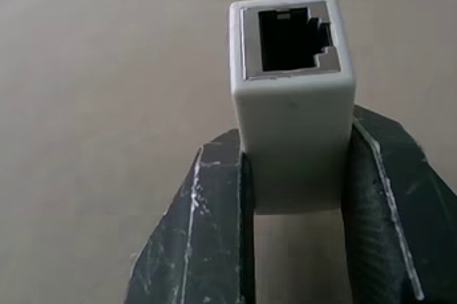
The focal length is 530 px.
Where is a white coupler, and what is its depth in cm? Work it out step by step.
Position in the image: (288, 89)
Opposite edges: (236, 111), (353, 97)
Span in the image = sqrt((353 - 236)^2 + (111 - 97)^2) = 118 px
True span ≈ 1.8 cm
Depth = focal length * true span / span in the image = 530 * 1.8 / 118 = 8.1 cm
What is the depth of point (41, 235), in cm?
11.3
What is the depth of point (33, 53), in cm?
15.6
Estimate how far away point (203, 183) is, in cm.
7.4
